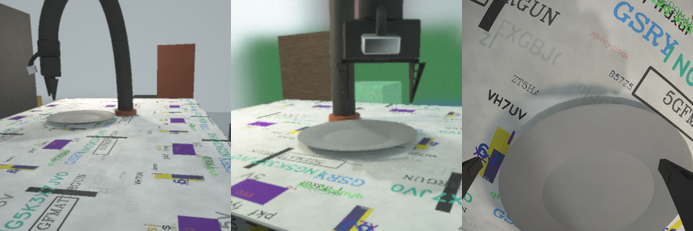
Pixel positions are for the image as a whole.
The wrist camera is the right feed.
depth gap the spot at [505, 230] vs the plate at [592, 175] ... 38 mm
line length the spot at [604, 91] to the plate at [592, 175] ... 95 mm
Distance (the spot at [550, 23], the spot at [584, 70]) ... 57 mm
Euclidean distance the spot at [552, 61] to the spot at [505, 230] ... 266 mm
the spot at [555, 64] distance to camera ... 164 mm
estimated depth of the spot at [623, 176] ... 193 mm
